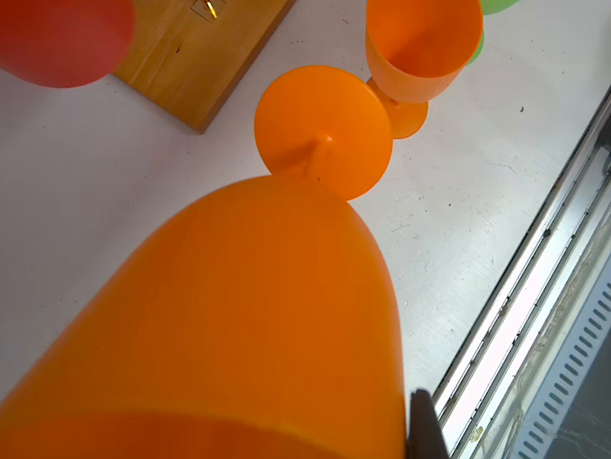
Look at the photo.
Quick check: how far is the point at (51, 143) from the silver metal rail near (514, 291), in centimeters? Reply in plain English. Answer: Straight-line distance, the point at (51, 143) to the silver metal rail near (514, 291): 49.1cm.
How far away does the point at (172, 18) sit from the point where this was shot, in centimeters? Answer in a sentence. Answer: The point at (172, 18) is at a depth of 41.3cm.
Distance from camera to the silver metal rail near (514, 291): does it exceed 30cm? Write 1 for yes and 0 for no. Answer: 1
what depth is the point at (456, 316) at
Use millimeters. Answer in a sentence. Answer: In camera coordinates, the point at (456, 316) has a depth of 390mm.
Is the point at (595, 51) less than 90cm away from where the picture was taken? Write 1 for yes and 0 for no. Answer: 1
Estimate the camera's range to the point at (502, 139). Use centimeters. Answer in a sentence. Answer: The z-distance from the camera to the point at (502, 139) is 39.4cm.
